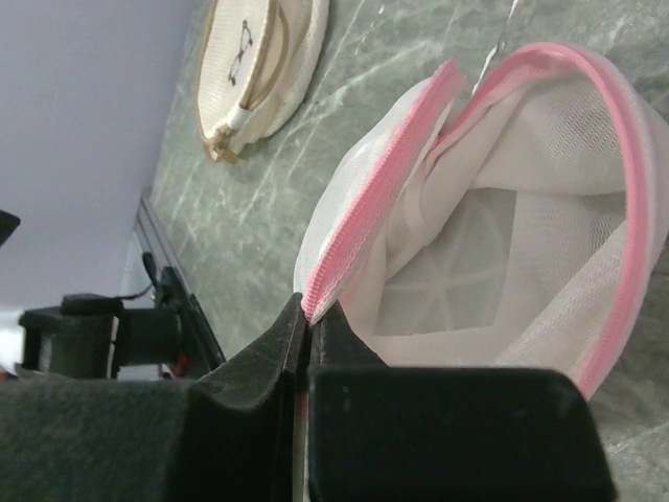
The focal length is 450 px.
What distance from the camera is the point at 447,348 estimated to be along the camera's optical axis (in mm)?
206

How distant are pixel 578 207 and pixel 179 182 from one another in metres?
0.506

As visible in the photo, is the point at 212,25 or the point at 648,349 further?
the point at 212,25

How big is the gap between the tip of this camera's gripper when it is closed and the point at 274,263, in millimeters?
226

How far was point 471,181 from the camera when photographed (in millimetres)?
206

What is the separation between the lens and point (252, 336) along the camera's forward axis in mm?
394

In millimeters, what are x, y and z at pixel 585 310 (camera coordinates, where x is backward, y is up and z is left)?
(-138, -18, -77)

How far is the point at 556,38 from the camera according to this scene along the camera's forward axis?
194 mm

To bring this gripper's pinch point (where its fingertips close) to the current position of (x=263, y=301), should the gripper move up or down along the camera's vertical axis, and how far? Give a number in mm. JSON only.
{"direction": "down", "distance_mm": 25}

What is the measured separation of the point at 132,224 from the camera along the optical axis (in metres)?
0.717

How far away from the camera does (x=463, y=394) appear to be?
3.3 cm

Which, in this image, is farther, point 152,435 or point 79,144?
point 79,144

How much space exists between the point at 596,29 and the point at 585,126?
0.180 feet

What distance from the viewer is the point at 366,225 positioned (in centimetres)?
11.8

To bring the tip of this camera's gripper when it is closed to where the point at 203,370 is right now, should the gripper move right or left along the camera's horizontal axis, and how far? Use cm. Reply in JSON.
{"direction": "left", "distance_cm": 12.4}

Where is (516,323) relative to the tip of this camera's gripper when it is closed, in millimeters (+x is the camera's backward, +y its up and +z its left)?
(-41, -13, -82)

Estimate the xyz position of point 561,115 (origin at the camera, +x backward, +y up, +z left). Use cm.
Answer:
(-16.3, 4.9, -8.2)

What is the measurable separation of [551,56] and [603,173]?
0.149ft

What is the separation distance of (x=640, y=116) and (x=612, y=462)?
125mm

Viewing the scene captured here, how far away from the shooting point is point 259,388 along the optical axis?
0.235 feet

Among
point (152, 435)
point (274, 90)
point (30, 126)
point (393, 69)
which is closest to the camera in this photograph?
point (152, 435)

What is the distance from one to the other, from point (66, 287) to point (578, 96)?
2.514ft

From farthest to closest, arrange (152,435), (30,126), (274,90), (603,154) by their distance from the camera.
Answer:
(30,126) → (274,90) → (603,154) → (152,435)

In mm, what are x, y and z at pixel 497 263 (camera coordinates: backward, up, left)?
(-201, -5, -72)

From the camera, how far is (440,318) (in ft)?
0.711

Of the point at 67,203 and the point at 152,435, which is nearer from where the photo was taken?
the point at 152,435

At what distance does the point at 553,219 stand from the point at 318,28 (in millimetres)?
230
